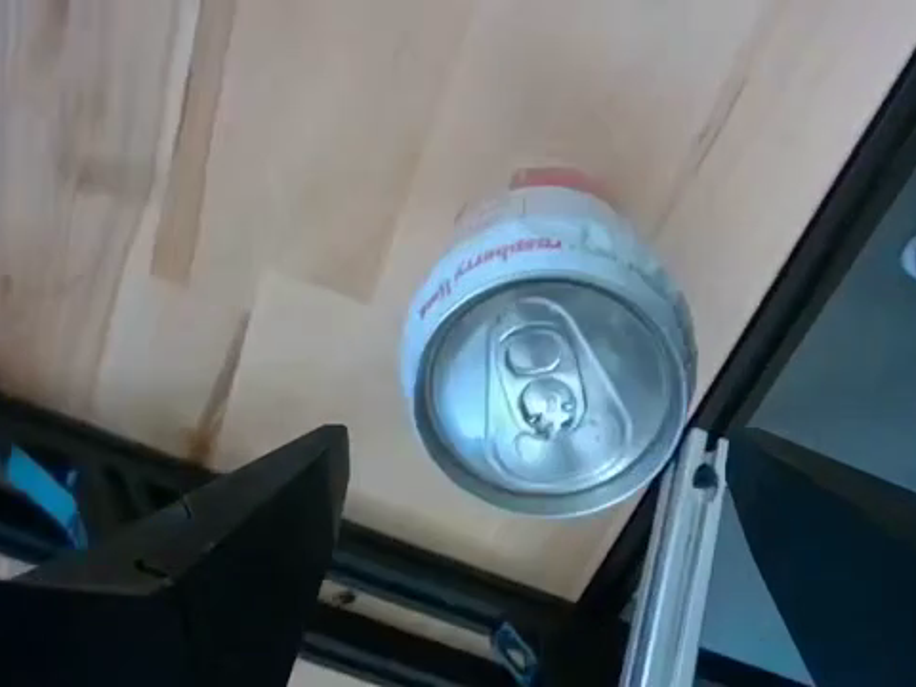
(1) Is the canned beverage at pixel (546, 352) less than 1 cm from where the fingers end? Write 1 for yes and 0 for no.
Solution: 0
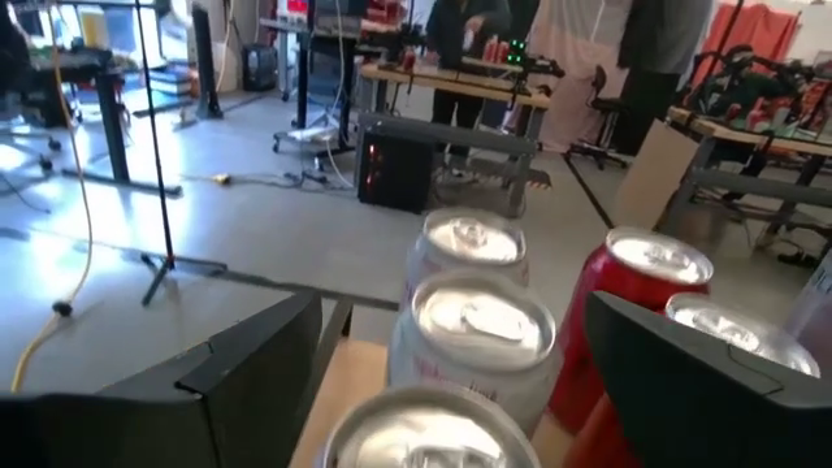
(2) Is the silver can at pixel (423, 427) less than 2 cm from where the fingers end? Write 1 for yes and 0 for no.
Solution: 0
